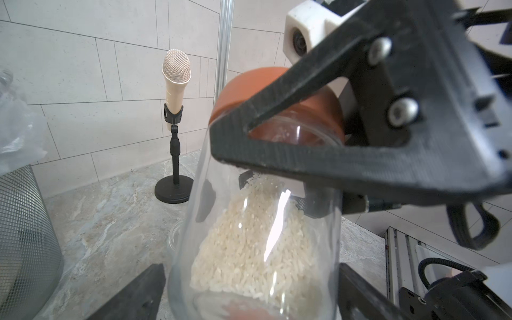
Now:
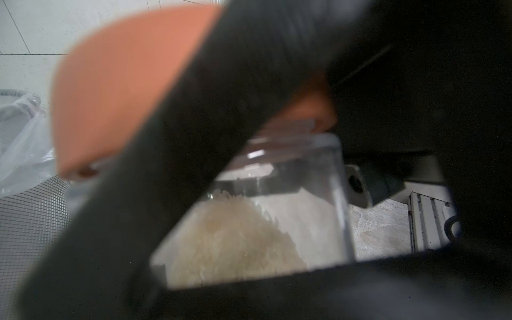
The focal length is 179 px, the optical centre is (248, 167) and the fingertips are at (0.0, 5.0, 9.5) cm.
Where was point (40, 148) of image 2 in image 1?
[2, 137]
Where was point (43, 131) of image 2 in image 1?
[7, 116]
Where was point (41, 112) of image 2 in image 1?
[10, 93]
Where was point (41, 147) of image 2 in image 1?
[3, 135]
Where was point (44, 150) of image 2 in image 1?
[6, 140]
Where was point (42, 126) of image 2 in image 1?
[8, 110]
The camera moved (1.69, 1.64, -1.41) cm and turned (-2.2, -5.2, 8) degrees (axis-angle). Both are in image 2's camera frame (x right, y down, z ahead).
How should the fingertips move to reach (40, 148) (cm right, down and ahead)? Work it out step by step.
Same point in image 1: (2, 137)
Lens distortion: small
Without the rotation = (2, 137) rotated by (2.2, 5.2, -8) degrees = (41, 164)
Disparity in y = 164 − 148 = 16 px
Pixels from centre = 164 − 167 = -3 px
Depth = (focal length × move down − pixels from centre × move ahead) / disparity = (179 × 1.64 − (-3) × (-1.41)) / 16 = (293.56 − 4.23) / 16 = 289.33 / 16 = 18.1 cm
Right of the camera ≈ -21.2 cm
Down from the camera ≈ -1.9 cm
From the fingertips = (right, down, depth) − fingertips = (-21.2, -1.9, 18.1) − (0.0, 5.0, 9.5) = (-21.2, -6.9, 8.6) cm
Would the fingertips close on that exact spot? no
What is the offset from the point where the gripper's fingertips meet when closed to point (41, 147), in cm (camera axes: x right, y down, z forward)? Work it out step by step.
Same point in image 1: (3, 135)
Lens distortion: small
Without the rotation = (3, 135) rotated by (2.2, 5.2, -8) degrees = (42, 162)
Disparity in y = 162 − 147 = 15 px
Pixels from centre = 162 − 167 = -5 px
Depth = (focal length × move down − pixels from centre × move ahead) / disparity = (179 × 1.64 − (-5) × (-1.41)) / 15 = (293.56 − 7.05) / 15 = 286.51 / 15 = 19.1 cm
Right of the camera = (x − centre x) × depth / focal length = (41 − 248) × 19.1 / 179 = -22.1 cm
Down from the camera = (y − centre y) × depth / focal length = (147 − 167) × 19.1 / 179 = -2.1 cm
From the fingertips = (right, down, depth) − fingertips = (-22.1, -2.1, 19.1) − (0.0, 5.0, 9.5) = (-22.1, -7.1, 9.6) cm
Would the fingertips close on that exact spot? no
